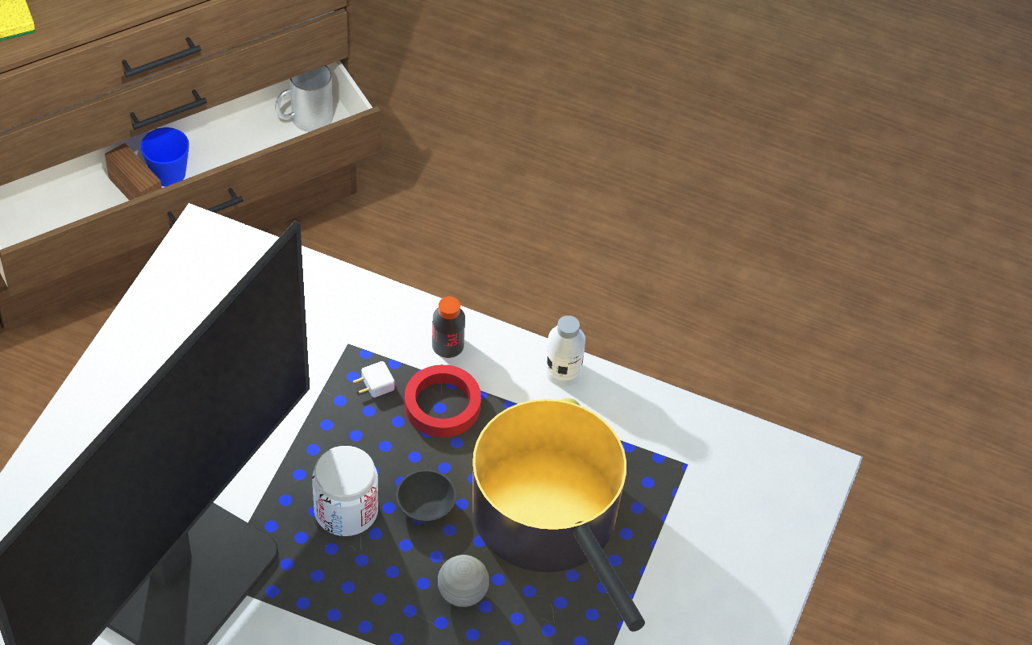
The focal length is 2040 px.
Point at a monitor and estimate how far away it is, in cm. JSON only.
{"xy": [164, 481], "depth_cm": 244.5}
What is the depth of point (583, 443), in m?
2.758
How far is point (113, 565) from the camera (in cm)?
243.0
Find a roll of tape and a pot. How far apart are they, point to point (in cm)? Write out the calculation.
Roll of tape: at (436, 423), depth ~ 278.5 cm
Pot: at (551, 488), depth ~ 275.5 cm
Difference in the image plane ~ 17.9 cm
Depth difference = 278.5 - 275.5 = 3.0 cm
Straight-line distance = sqrt(difference in the image plane**2 + depth difference**2) = sqrt(17.9**2 + 3.0**2) = 18.1 cm
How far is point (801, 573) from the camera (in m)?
2.700
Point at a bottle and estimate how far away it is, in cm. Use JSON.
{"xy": [565, 352], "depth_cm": 279.8}
